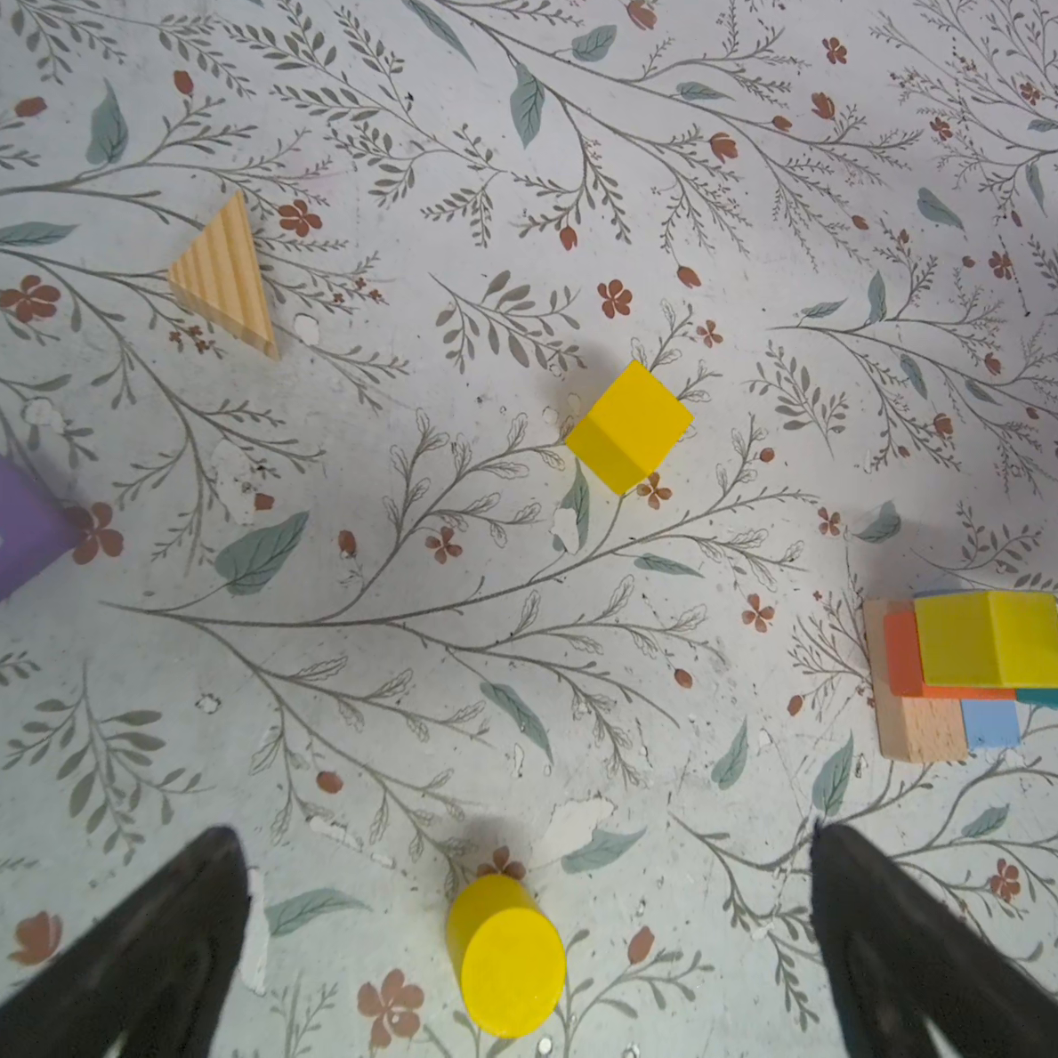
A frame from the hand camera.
1. Would the tan ridged triangle be right of centre in a horizontally flipped copy of this image?
yes
2. Rejecting the object shown higher in the frame, which of the tan ridged triangle or the yellow block at [504, 940] would be chosen?
the yellow block
3. If we want the yellow block at [504, 940] and the tan ridged triangle less likely to touch, which way should the yellow block at [504, 940] be nudged sideways in the picture, left or right?
right
